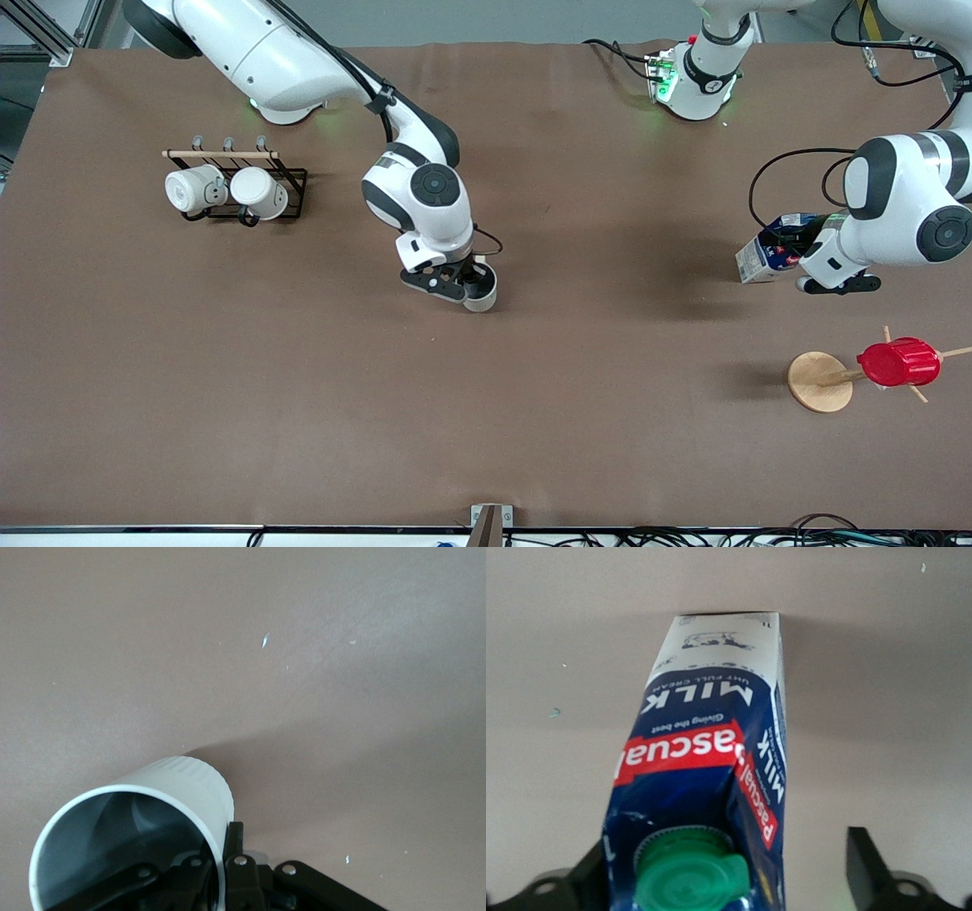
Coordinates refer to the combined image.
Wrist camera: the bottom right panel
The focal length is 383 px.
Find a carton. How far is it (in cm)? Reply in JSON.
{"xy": [705, 740], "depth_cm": 12.7}
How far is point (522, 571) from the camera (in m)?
0.27
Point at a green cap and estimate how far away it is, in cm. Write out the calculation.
Pixel: (686, 878)
Endpoints: (636, 876), (748, 876)
Size in the image = 748 - 636 = 112 px
Real size ≈ 3.4 cm
Distance = focal length × real size / size in the image = 383 × 3.4 / 112 = 11.6 cm
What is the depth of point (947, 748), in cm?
32.6
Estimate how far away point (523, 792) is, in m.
0.38
